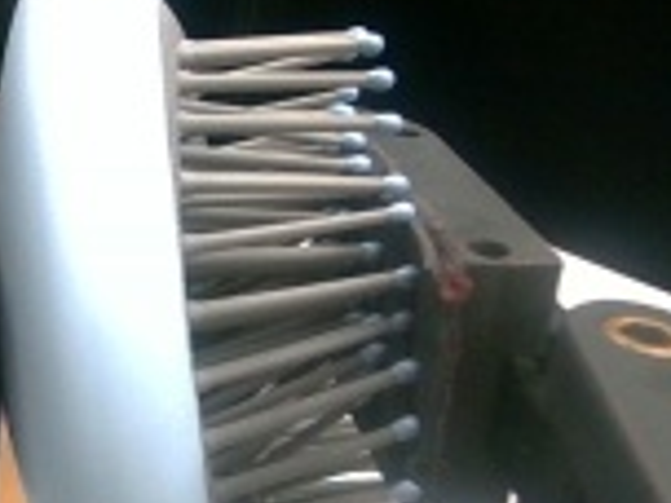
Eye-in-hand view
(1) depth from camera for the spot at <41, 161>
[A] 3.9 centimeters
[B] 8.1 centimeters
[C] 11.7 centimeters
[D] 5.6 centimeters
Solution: [B]
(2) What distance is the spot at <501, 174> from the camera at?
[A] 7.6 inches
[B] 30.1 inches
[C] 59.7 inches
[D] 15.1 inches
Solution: [C]
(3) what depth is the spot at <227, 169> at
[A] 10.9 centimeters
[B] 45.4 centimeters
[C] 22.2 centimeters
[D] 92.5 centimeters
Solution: [A]
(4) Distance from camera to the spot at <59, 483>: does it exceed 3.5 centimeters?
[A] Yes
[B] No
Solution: [A]
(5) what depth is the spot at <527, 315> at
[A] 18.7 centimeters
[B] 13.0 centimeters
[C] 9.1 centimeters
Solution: [C]
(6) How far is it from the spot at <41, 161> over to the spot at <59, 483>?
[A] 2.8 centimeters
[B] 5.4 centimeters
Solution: [A]
